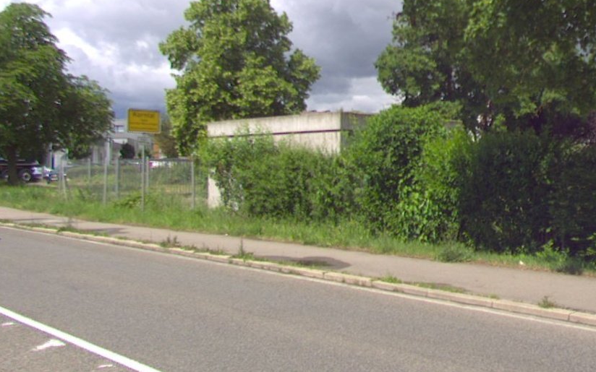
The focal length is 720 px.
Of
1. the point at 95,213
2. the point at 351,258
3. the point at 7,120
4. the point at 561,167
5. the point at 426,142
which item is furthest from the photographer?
the point at 7,120

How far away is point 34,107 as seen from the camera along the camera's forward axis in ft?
142

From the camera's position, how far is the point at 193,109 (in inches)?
1505

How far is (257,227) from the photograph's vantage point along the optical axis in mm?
16083

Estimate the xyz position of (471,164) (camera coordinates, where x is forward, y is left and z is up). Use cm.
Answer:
(1299, -318, 37)

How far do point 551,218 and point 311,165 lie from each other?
21.7ft

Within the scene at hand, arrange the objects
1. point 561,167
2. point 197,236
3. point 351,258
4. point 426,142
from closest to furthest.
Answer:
point 561,167, point 351,258, point 426,142, point 197,236

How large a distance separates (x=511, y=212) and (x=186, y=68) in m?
30.5

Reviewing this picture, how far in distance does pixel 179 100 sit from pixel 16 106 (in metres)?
9.91

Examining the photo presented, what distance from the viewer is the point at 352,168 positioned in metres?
15.7

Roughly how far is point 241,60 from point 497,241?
28.4 metres

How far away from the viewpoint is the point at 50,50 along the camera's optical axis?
1738 inches

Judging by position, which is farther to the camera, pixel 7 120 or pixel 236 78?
pixel 7 120

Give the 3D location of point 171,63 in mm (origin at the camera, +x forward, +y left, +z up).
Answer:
(40944, 6663, 6518)

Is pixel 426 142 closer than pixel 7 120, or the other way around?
pixel 426 142

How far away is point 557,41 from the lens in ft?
39.6

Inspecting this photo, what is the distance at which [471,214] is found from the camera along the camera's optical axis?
13.0 m

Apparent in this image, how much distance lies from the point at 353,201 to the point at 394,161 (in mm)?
1831

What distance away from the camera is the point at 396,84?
133ft

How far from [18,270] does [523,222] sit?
25.7 ft

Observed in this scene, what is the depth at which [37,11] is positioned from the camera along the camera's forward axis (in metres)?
45.8

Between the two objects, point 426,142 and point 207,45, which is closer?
point 426,142

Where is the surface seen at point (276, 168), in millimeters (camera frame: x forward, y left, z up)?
(17800, 457, 406)
